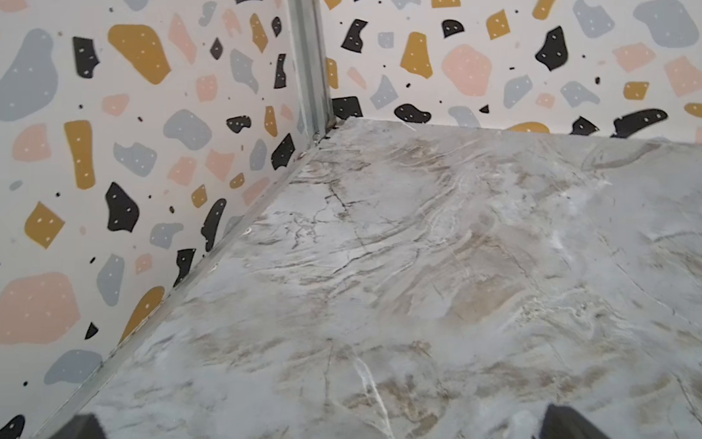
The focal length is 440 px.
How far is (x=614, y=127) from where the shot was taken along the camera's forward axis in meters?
0.51

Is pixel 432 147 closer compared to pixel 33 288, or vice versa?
pixel 33 288

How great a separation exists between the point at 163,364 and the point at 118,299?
10.6 centimetres

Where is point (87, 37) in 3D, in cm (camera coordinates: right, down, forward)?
(-20.1, -12.9, 31.5)

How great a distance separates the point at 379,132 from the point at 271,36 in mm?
171

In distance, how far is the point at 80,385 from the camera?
35.1 centimetres

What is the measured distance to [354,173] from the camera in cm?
47.8

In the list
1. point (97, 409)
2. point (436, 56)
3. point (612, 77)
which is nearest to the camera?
point (97, 409)

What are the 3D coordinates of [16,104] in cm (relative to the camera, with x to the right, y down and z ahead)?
(-22.5, -7.2, 27.8)

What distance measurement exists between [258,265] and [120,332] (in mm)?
136

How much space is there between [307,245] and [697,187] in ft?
1.12

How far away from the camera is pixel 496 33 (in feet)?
1.64

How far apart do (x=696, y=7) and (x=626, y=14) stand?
0.06 metres

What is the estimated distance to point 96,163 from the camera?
33.7cm

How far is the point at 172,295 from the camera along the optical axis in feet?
1.41

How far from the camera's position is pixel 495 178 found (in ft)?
1.45

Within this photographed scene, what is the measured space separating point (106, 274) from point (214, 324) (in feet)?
0.37

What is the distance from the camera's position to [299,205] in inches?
17.27

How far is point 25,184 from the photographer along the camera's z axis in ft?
0.95

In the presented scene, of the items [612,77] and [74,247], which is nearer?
[74,247]

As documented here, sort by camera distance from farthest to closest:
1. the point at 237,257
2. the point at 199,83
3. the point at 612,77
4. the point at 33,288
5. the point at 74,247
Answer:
the point at 612,77
the point at 199,83
the point at 237,257
the point at 74,247
the point at 33,288

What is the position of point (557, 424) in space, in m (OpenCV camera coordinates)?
(0.041, 0.038, 0.094)

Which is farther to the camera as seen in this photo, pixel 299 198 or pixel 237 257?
pixel 299 198
